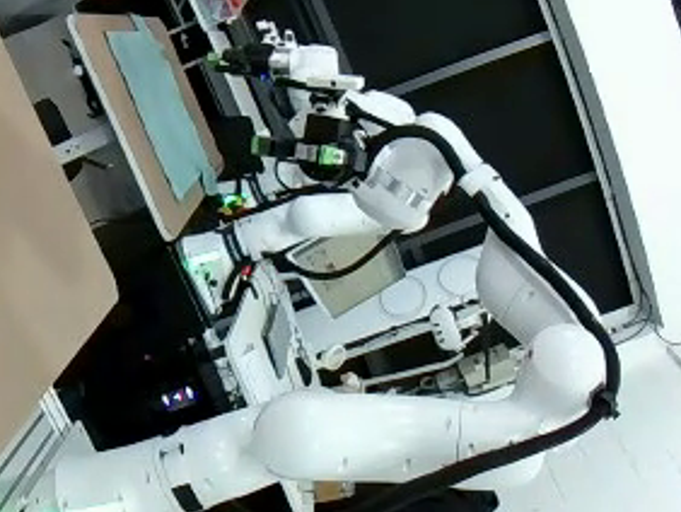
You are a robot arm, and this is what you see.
The distance from the camera to the surface at [73, 20] is 1.91 metres.
The depth of the surface at [312, 6] is 4.69 metres.
The range from the camera to the surface at [324, 1] is 4.71 metres.
The distance between the lens and the surface at [643, 30] is 4.50 metres.
